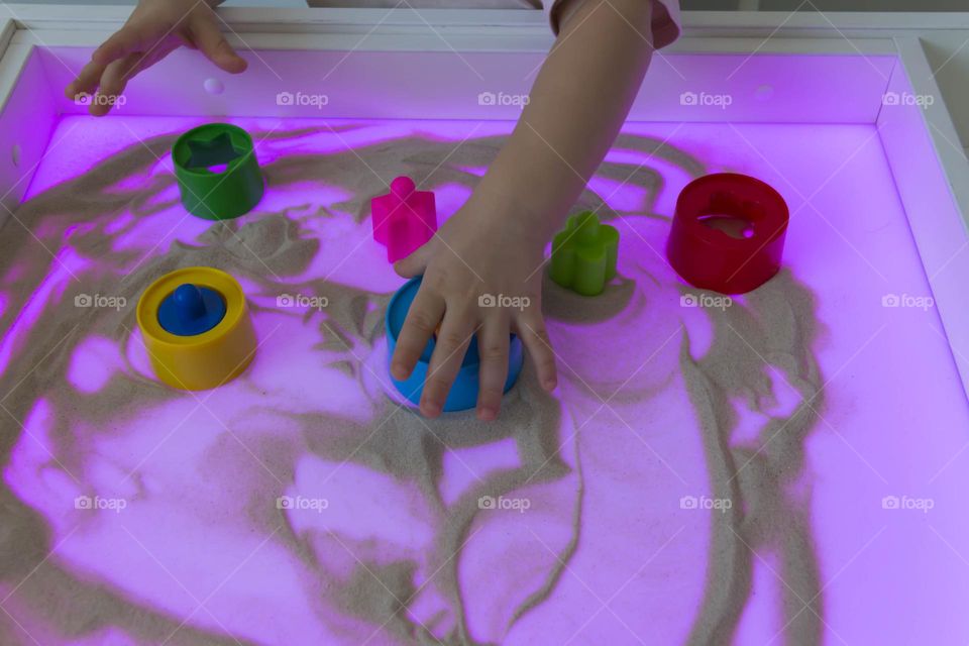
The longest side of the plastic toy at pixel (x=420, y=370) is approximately 7.0 centimeters.
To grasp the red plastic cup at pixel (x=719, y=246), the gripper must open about 6.6 centimeters.
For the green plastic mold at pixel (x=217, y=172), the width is 5.4 centimeters.
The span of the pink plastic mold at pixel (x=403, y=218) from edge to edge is 3.6 centimeters.
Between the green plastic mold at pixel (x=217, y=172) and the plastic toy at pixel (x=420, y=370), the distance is 18.6 centimeters.
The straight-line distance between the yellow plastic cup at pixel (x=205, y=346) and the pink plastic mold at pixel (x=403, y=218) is 13.0 centimeters.
